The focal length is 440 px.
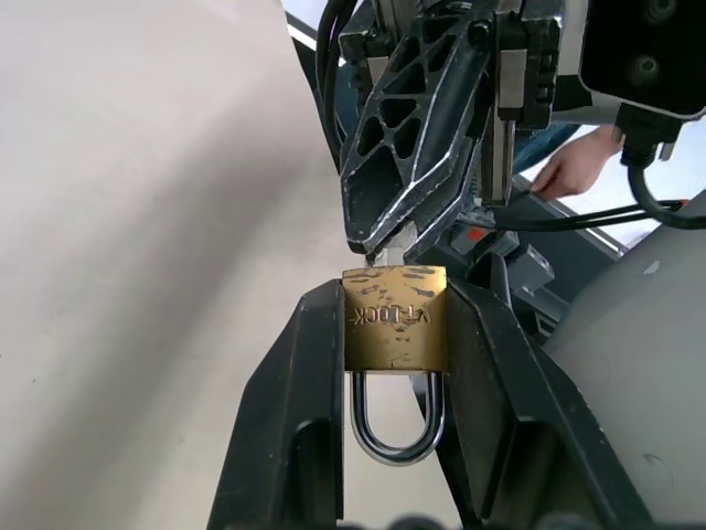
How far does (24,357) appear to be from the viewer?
0.167 m

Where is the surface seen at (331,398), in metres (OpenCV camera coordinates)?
(-0.003, 0.019, 0.062)

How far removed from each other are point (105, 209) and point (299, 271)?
4.55 inches

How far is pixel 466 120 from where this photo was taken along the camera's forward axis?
10.9 centimetres

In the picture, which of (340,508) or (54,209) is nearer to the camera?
(340,508)

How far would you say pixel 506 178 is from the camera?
156 millimetres

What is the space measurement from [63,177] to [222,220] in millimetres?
85

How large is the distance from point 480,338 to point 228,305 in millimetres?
187

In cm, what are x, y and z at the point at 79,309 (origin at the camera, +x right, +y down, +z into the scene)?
(-12.0, 1.9, 18.8)

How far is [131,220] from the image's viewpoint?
9.02 inches

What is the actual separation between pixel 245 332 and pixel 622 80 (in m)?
0.195

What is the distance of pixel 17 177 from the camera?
20.4 centimetres

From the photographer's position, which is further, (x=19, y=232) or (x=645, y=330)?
(x=645, y=330)

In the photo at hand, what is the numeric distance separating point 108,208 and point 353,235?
0.594 ft

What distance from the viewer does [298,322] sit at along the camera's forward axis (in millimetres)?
78

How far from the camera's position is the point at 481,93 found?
0.390 ft

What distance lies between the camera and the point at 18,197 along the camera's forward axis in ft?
0.654

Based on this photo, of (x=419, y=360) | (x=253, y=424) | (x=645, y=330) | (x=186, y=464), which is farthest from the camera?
(x=645, y=330)

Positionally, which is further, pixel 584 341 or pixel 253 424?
pixel 584 341

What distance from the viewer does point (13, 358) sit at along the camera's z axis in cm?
16.5

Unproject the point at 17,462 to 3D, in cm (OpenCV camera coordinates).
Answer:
(-11.8, 6.9, 15.0)

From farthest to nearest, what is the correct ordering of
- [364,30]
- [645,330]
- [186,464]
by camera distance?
[645,330] → [186,464] → [364,30]

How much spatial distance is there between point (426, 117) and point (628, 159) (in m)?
0.102
